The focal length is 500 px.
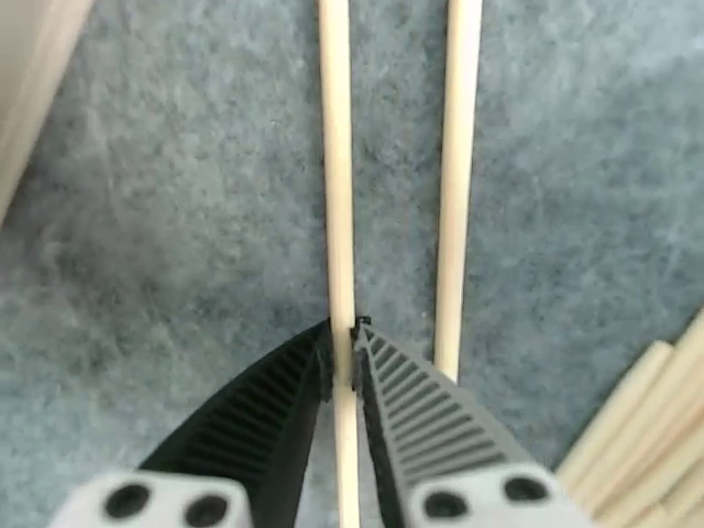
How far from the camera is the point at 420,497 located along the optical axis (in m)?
0.072

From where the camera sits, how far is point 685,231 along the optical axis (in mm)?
106

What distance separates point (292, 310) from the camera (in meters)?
0.122

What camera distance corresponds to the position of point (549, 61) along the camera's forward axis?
0.096 m

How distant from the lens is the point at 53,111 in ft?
0.355

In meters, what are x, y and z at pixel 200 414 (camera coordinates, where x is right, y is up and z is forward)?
(-0.028, -0.028, 0.094)

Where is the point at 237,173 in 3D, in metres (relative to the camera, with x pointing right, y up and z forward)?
(-0.025, 0.020, 0.110)

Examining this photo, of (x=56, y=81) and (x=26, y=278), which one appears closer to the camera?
(x=56, y=81)

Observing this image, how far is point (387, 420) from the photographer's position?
0.300 ft

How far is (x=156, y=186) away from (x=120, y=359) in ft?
0.164

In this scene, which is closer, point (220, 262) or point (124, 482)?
point (124, 482)

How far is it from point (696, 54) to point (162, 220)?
0.115 metres

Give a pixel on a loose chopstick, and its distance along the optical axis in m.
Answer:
[457, 187], 0.103 m

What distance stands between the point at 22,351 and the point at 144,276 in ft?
0.147

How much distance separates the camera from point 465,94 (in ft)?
0.313

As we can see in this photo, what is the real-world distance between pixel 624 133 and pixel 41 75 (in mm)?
118

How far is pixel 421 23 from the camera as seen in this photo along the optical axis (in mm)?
95

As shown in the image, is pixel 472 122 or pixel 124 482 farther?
pixel 472 122
